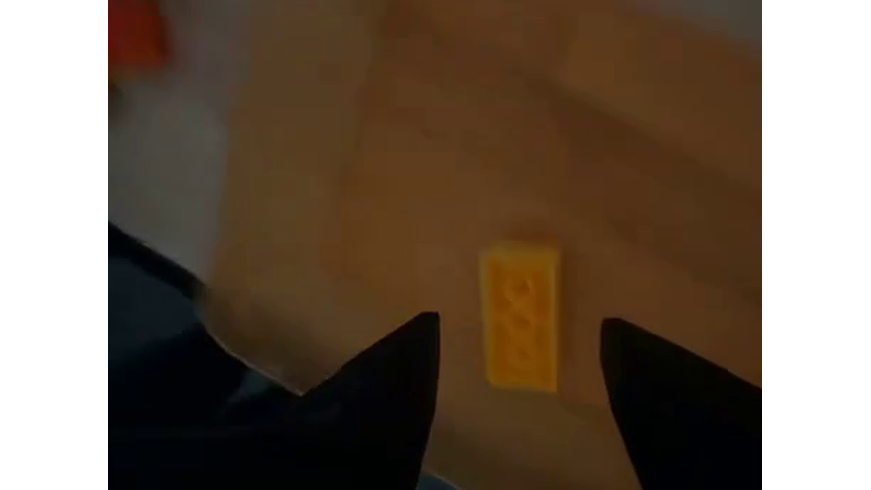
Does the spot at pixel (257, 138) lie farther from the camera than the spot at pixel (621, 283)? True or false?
true
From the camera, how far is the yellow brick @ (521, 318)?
about 20.1 cm
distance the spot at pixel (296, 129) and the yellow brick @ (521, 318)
about 14.6 cm
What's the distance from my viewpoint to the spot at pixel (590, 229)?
about 20.0 cm
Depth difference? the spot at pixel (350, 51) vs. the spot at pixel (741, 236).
about 3.9 cm
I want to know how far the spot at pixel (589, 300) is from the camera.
about 21.1 cm
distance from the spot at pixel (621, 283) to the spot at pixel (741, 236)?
about 5.2 cm
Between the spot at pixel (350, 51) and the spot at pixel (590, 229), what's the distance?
about 13.5 cm
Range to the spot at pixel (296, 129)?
about 24.1 cm
